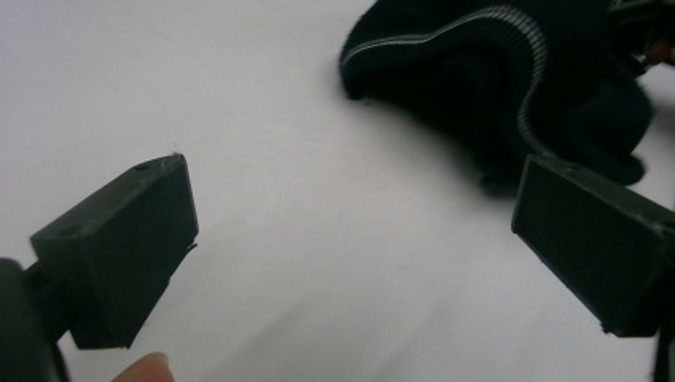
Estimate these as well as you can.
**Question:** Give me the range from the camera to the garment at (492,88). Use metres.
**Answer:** about 0.18 metres

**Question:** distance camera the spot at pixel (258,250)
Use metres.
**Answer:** about 0.14 metres

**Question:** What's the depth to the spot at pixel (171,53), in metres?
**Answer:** about 0.24 metres

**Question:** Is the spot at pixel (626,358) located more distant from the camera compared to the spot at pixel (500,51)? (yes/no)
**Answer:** no

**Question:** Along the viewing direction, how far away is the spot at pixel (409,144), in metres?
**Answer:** about 0.21 metres

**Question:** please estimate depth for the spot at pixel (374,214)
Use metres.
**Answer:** about 0.16 metres

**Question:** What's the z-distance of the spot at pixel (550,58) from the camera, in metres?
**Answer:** about 0.17 metres

